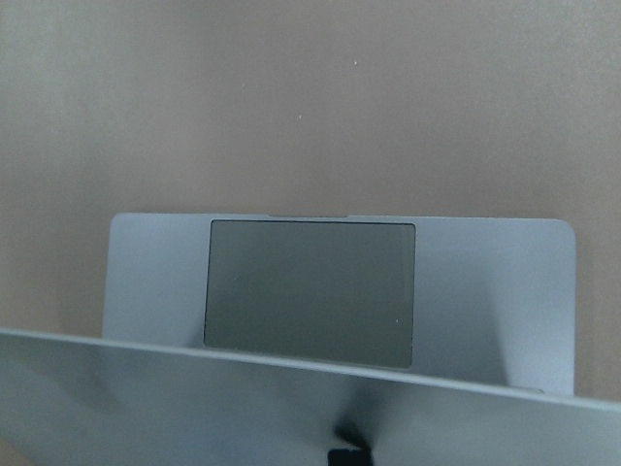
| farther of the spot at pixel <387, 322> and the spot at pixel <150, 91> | the spot at pixel <150, 91> |
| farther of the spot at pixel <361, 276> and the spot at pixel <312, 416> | the spot at pixel <361, 276> |
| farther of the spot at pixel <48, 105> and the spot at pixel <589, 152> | the spot at pixel <48, 105> |
